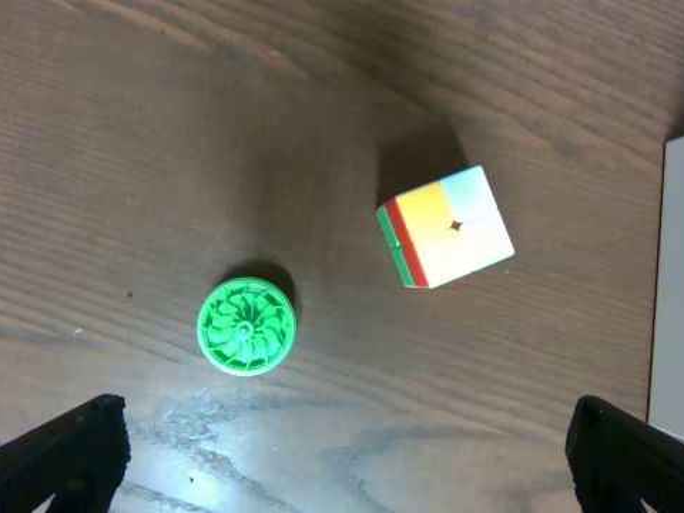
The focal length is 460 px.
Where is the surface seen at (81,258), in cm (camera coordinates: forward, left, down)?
(25.7, 14.6, 0.1)

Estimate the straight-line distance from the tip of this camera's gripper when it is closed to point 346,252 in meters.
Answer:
0.184

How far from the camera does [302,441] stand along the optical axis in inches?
10.55

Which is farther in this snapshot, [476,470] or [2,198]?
[476,470]

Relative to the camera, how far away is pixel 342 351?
10.76 inches

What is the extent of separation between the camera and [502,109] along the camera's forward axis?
293 mm

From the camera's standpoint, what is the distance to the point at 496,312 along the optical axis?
0.286 meters

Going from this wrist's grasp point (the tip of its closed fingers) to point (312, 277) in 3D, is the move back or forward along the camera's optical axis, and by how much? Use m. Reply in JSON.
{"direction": "forward", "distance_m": 0.178}

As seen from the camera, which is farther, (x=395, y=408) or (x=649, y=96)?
(x=649, y=96)

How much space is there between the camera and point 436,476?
0.909 feet

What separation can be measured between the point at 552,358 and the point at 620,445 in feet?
0.749

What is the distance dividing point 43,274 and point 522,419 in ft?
0.963

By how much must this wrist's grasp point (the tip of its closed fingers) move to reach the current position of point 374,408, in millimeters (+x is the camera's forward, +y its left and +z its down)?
(179, -20, 56)

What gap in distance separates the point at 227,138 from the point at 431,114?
0.409 feet

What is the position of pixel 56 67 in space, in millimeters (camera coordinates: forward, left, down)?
(260, 162, -107)

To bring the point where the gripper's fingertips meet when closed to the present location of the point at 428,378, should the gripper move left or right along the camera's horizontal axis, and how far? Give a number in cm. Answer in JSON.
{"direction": "right", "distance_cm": 5.3}

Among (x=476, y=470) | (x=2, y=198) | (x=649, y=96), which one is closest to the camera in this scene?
(x=2, y=198)

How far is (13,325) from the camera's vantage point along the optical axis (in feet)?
0.824

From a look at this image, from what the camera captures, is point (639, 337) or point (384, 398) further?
point (639, 337)

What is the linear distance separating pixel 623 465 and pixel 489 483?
23.0 centimetres

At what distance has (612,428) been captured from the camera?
8.3 centimetres

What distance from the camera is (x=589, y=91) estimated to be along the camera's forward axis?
0.301m

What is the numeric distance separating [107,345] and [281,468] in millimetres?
121

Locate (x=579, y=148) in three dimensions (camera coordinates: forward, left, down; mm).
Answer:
(298, -154, -70)

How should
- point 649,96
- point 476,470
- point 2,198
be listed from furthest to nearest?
1. point 649,96
2. point 476,470
3. point 2,198

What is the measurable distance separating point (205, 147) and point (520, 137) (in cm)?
19.5

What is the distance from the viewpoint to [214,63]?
27.1cm
